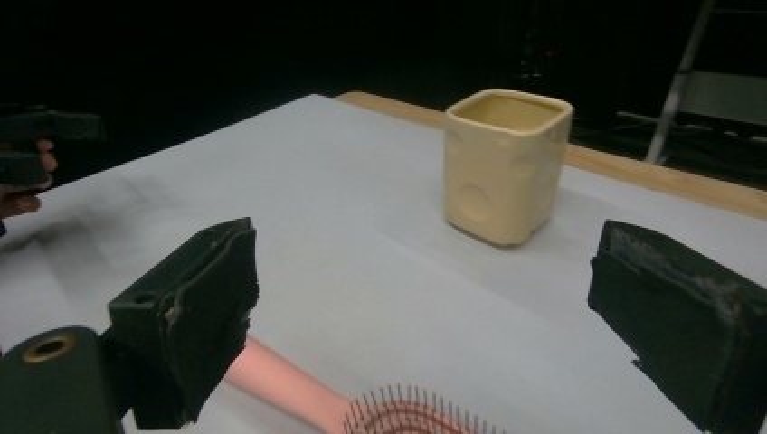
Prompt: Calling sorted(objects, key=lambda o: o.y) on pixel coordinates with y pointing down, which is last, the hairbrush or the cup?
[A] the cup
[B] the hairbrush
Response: B

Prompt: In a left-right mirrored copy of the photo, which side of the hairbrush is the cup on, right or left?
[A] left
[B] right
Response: A

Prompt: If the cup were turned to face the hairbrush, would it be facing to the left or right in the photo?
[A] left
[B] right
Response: A

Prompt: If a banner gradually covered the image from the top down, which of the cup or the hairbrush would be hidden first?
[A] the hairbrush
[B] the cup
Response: B

